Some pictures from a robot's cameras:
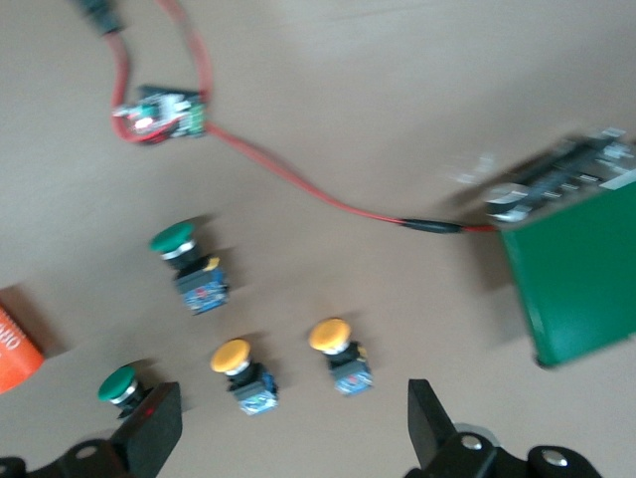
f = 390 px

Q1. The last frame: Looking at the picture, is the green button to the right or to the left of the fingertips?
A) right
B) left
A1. B

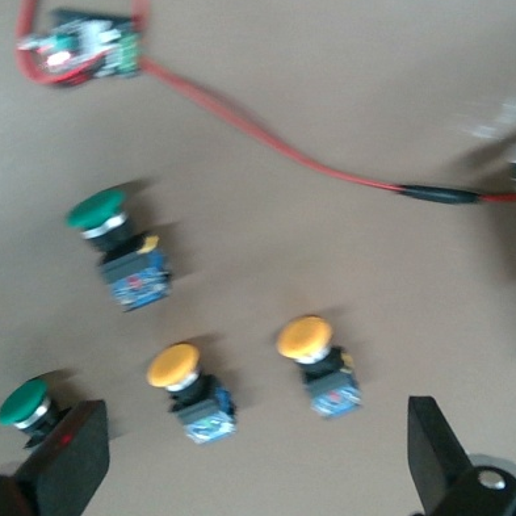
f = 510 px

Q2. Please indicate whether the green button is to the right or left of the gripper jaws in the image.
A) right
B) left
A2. B

